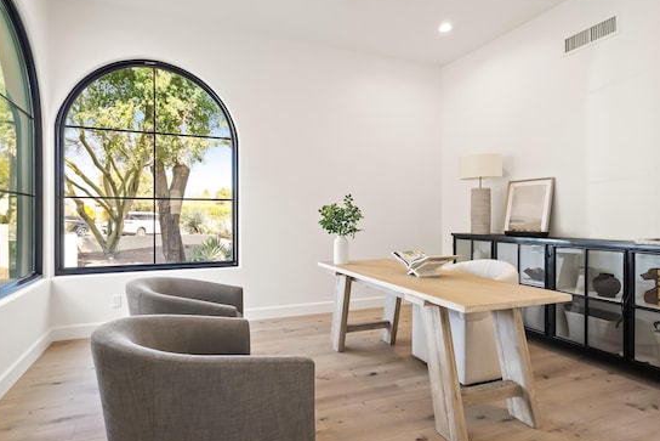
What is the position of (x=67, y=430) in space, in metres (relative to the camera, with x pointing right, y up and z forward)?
(-1.36, -1.08, 2.04)

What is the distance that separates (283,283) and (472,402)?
2.58m

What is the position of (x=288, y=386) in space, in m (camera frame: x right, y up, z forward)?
(-0.13, -0.52, 1.26)

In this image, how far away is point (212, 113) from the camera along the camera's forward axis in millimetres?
4108

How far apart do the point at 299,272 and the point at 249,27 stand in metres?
2.57

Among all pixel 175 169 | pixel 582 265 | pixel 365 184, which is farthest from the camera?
pixel 365 184

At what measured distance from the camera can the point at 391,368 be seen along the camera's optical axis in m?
2.89

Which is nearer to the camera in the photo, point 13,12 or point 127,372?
point 127,372

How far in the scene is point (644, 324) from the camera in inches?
108

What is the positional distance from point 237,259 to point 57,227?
1.62 m

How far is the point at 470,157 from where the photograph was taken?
13.5 feet

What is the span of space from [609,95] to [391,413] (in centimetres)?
304

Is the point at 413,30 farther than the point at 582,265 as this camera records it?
Yes

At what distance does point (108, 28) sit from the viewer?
3.60m

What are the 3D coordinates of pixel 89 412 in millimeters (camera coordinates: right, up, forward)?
(-1363, -1083, 2232)

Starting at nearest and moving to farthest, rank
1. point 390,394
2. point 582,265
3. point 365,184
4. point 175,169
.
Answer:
1. point 390,394
2. point 582,265
3. point 175,169
4. point 365,184

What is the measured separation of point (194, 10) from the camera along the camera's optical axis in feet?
12.1

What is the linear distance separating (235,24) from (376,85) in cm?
171

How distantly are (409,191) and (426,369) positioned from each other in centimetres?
252

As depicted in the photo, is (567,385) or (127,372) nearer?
(127,372)

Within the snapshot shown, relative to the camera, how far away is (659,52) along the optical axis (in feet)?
9.90

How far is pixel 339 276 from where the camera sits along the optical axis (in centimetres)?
324

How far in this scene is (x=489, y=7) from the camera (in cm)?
373
